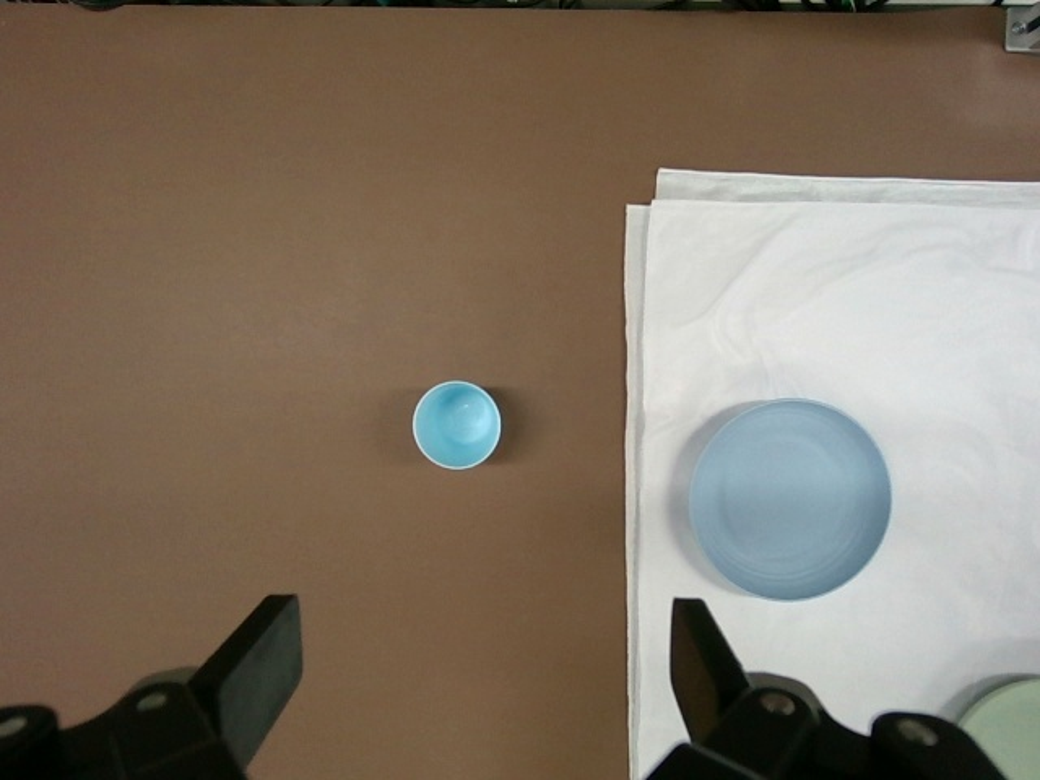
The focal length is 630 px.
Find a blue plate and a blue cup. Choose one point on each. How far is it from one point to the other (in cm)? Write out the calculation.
Blue plate: pixel (788, 488), depth: about 61.9 cm
Blue cup: pixel (457, 421), depth: about 62.3 cm
Gap in the image plane: about 33.3 cm
Depth gap = 62.3 - 61.9 = 0.4 cm
Straight-line distance = sqrt(gap in the image plane^2 + depth gap^2) = sqrt(33.3^2 + 0.4^2) = 33.3 cm
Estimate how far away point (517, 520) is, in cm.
62.8
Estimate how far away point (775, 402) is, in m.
0.608
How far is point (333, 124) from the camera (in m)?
0.613
